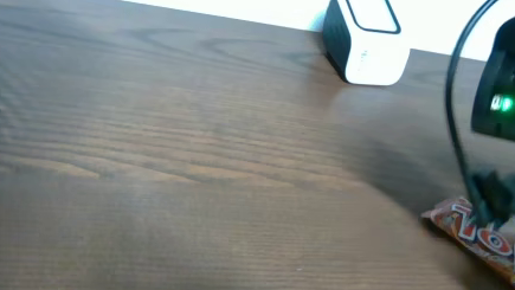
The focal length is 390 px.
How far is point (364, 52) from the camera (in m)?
0.470
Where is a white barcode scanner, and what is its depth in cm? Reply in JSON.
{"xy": [362, 32], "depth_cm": 46.6}
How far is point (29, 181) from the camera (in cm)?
28.4
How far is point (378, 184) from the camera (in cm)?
37.1
